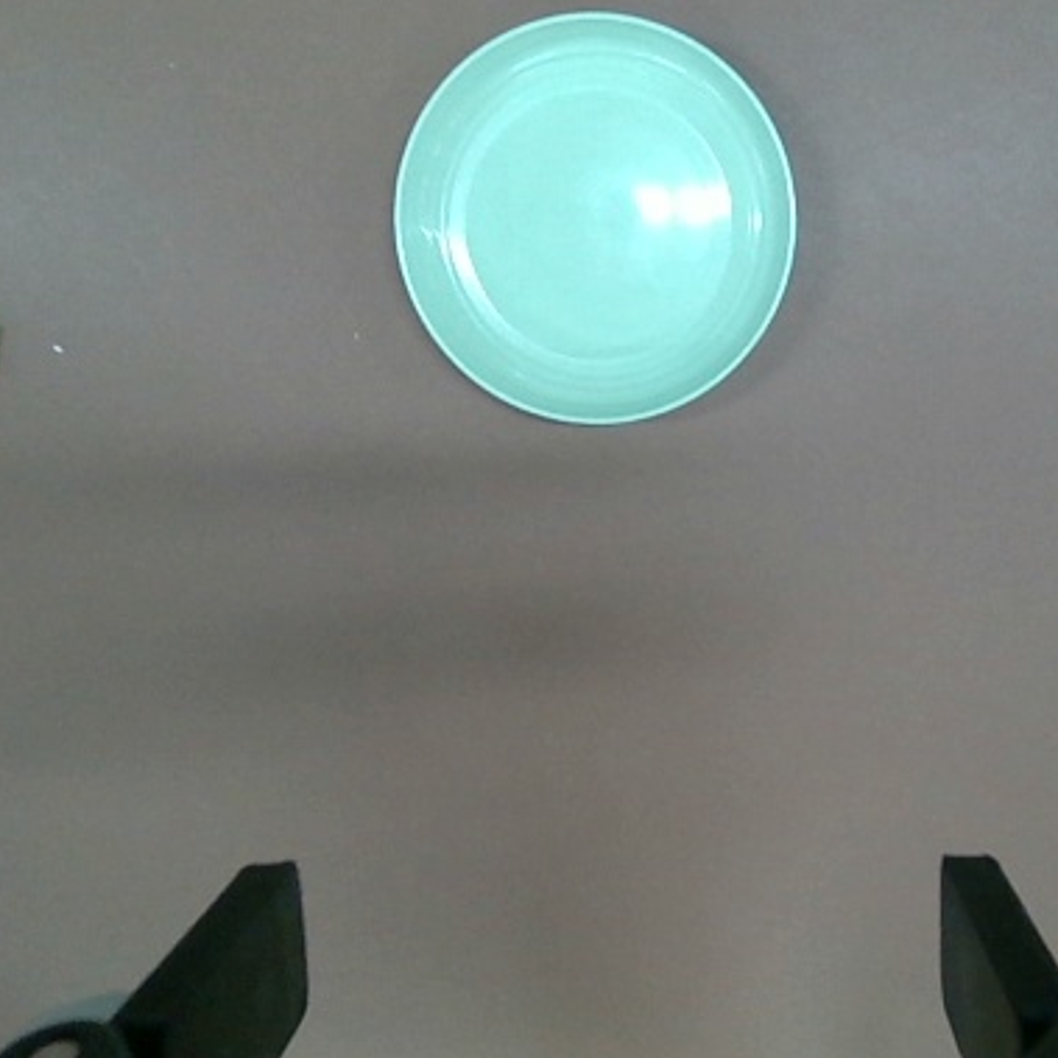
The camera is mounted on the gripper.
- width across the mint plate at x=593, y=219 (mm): 198
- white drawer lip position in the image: Not visible.
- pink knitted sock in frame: N.
